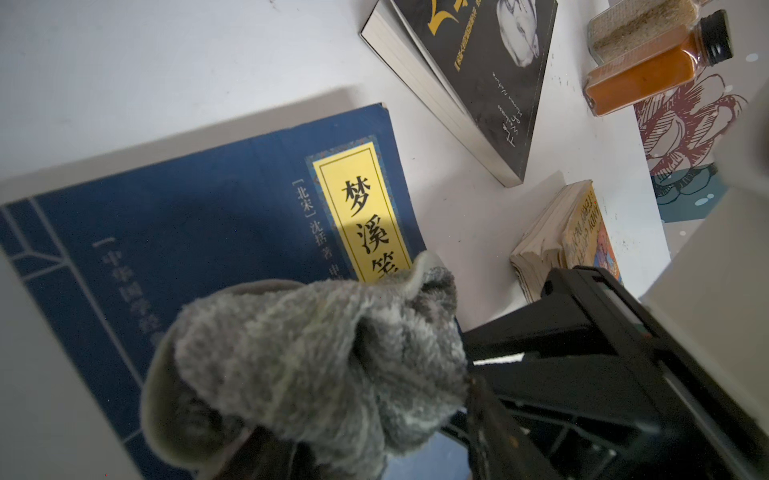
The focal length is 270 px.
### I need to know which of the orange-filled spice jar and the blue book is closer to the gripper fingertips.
The nearer one: the blue book.

